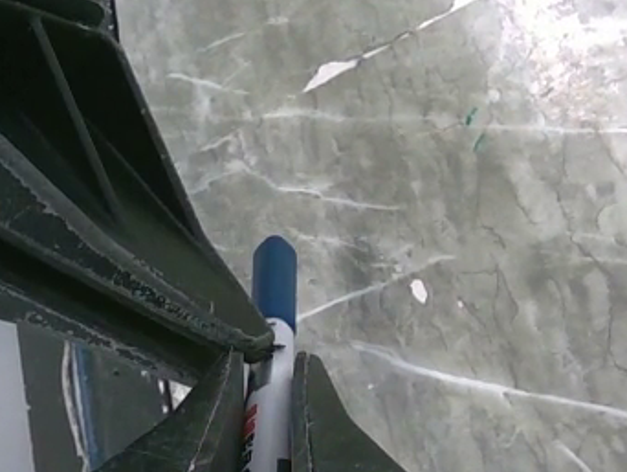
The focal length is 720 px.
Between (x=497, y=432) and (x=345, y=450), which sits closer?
(x=345, y=450)

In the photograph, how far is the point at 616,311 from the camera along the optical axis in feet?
0.646

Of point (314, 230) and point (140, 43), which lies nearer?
point (314, 230)

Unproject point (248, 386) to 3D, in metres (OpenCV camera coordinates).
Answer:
(-0.013, 0.030, 0.142)

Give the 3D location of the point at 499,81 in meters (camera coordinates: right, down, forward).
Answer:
(0.056, -0.047, 0.224)

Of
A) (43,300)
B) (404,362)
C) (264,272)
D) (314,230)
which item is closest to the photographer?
(43,300)

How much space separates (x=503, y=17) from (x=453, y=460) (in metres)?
0.137

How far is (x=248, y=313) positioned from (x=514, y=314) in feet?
0.330

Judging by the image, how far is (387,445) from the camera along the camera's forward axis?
24.0 centimetres

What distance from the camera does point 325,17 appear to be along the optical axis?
27.0cm

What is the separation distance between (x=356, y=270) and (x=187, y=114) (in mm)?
114

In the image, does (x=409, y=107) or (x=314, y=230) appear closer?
(x=409, y=107)

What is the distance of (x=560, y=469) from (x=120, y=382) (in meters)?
0.208

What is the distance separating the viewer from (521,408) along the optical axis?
21.2cm

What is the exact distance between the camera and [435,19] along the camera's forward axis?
24.0cm

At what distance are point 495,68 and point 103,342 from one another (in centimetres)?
14.8

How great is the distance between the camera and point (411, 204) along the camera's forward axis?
241 mm

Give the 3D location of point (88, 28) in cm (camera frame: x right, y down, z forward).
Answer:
(-4.7, -4.3, 15.3)

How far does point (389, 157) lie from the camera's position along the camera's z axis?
0.247m

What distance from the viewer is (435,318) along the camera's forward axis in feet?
0.762

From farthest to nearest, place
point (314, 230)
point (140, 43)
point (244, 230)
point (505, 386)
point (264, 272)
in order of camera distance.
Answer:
point (140, 43)
point (244, 230)
point (314, 230)
point (505, 386)
point (264, 272)

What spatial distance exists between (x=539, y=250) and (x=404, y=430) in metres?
0.075

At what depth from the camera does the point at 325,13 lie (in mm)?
270
